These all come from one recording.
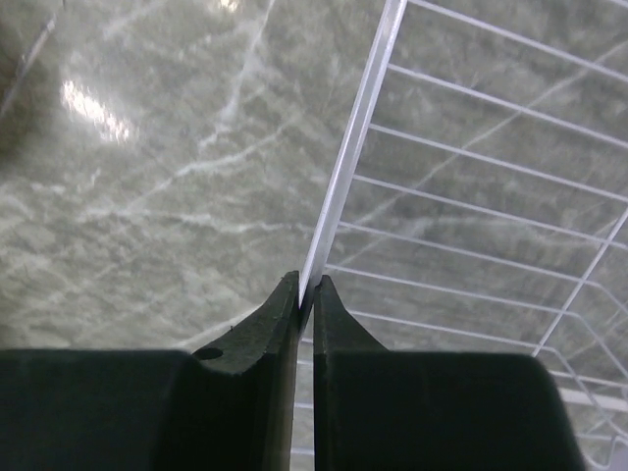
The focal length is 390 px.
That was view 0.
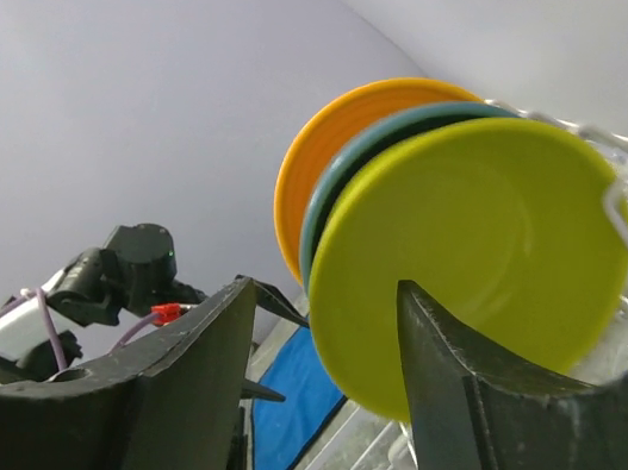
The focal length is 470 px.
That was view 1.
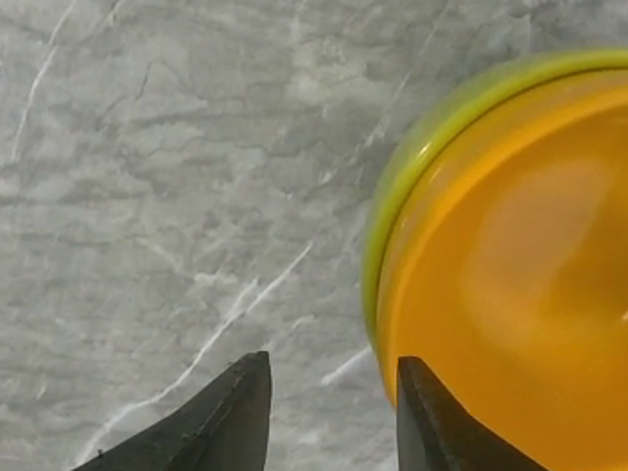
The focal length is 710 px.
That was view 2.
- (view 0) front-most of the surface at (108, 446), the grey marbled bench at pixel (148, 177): The surface at (108, 446)
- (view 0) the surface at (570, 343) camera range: 0.326 m
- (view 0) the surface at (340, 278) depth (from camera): 0.271 m
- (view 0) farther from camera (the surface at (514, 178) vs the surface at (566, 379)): The surface at (566, 379)
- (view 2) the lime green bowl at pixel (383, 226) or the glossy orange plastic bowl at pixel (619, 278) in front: The lime green bowl
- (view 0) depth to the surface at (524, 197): 0.261 m
